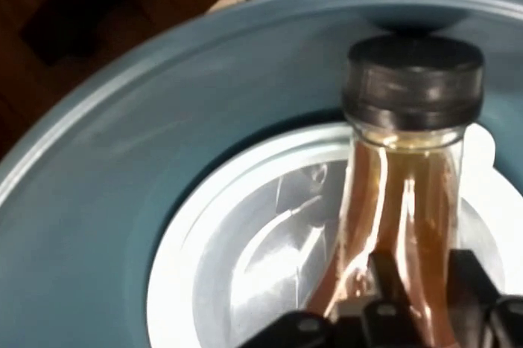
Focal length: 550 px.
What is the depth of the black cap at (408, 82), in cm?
15.7
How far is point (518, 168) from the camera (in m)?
0.241
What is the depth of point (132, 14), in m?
1.036
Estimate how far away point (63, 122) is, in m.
0.149
